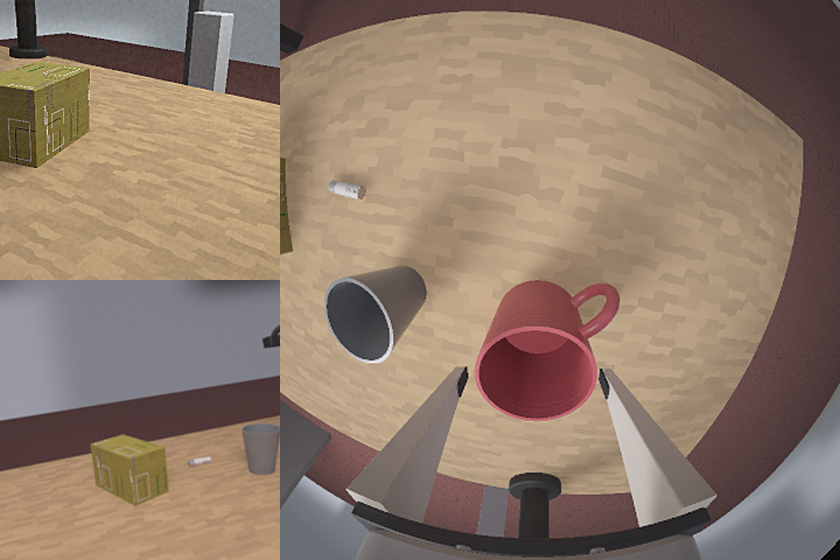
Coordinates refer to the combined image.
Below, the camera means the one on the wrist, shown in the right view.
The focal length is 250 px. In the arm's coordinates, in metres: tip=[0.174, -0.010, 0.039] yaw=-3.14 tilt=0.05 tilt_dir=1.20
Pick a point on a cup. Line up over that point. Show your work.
Cup: at (366, 317)
Spot straight below the gripper: (536, 307)
Gap right in the picture ≈ -0.163 m
Gap up in the picture ≈ -0.004 m
Picture right, in the arm's axes = (cos(yaw), sin(yaw)) = (cos(-3.14), sin(-3.14)) = (-1.000, -0.002)
Picture up, in the arm's axes = (-sin(yaw), cos(yaw)) = (0.002, -1.000)
Move = gap right * picture right + gap up * picture up = -0.163 * (-1.000, -0.002) + (-0.004) * (0.002, -1.000) = (0.163, 0.004) m
Goal = tip + move = (0.174, -0.010) + (0.163, 0.004) = (0.337, -0.006) m
Length of the move = sqrt(0.163^2 + 0.004^2) = 0.163 m
Lined up already (within 0.02 m)? 0.163 >= 0.02, so no
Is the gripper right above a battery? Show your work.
Battery: at (347, 189)
Spot straight below the gripper: (536, 307)
Gap right in the picture ≈ -0.200 m
Gap up in the picture ≈ 0.122 m
Picture right, in the arm's axes = (cos(yaw), sin(yaw)) = (cos(-3.14), sin(-3.14)) = (-1.000, -0.002)
Picture up, in the arm's axes = (-sin(yaw), cos(yaw)) = (0.002, -1.000)
Move = gap right * picture right + gap up * picture up = -0.200 * (-1.000, -0.002) + 0.122 * (0.002, -1.000) = (0.200, -0.122) m
Goal = tip + move = (0.174, -0.010) + (0.200, -0.122) = (0.374, -0.132) m
Length of the move = sqrt(0.200^2 + (-0.122)^2) = 0.234 m
Lined up (within 0.02 m)? 0.234 >= 0.02, so no
